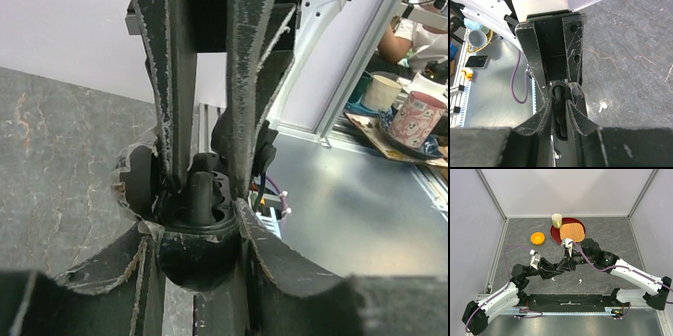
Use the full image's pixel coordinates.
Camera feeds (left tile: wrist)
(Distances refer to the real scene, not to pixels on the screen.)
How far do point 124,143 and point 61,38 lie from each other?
0.935 feet

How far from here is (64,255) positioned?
409mm

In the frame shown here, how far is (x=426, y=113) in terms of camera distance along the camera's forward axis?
848 millimetres

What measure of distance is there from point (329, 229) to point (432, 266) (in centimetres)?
17.4

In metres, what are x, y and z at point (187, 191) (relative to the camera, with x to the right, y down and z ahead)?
(-0.012, 0.007, 0.117)

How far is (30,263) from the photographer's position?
1.271ft

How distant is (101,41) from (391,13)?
578mm

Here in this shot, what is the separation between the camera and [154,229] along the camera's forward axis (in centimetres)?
10.9

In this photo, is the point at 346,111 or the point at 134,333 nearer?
the point at 134,333

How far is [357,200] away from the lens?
0.70 metres

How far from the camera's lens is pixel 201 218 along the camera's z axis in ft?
0.36

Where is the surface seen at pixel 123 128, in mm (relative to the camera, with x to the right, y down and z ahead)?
(-184, -73, 653)

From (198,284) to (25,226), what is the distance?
15.57 inches

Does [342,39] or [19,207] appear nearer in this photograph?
[19,207]

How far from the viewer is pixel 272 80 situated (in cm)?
15.1

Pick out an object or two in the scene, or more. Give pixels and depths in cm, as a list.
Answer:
- black earbud (437, 4): 87.4 cm
- charging case (197, 262): 10.3 cm

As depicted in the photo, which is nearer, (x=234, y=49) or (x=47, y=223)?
(x=234, y=49)

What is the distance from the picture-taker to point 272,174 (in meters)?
0.68
